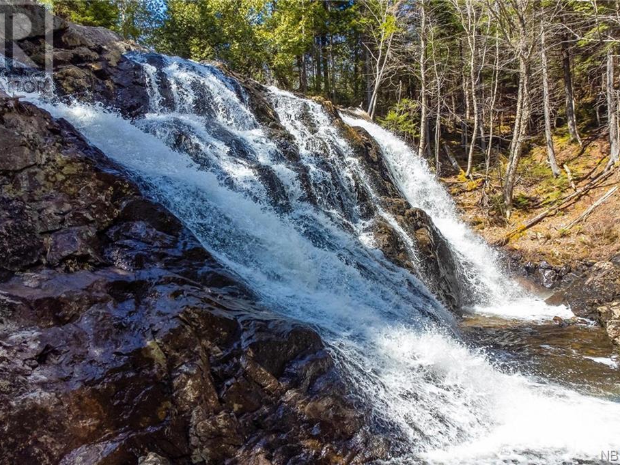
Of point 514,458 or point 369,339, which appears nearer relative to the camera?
point 514,458

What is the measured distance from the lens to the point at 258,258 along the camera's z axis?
7049 mm

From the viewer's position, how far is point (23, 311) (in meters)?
4.05

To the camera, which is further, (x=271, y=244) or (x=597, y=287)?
(x=597, y=287)

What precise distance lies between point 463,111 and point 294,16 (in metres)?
11.4

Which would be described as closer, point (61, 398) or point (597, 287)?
point (61, 398)

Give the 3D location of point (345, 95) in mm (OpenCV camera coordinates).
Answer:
(2374, -9169, 27712)

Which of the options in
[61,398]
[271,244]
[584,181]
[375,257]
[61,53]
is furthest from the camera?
[584,181]

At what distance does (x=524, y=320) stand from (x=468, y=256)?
398 cm

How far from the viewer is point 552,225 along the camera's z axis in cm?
1284

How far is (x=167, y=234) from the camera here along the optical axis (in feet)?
18.9

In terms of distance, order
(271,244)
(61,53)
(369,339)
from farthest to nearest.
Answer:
(61,53) > (271,244) > (369,339)

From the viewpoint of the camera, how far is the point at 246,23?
22.6 meters

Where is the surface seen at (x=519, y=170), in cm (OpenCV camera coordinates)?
(888, -263, 1730)

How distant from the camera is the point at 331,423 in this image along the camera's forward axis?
14.5 ft

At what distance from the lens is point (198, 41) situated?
78.7 ft

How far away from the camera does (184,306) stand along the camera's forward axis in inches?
181

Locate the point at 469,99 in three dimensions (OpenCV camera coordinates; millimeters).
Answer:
(8853, -7385, 22708)

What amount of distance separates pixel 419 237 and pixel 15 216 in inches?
333

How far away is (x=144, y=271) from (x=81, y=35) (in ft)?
36.0

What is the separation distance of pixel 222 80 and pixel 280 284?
29.6 ft

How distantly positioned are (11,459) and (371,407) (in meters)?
3.38

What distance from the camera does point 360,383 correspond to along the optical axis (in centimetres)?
491
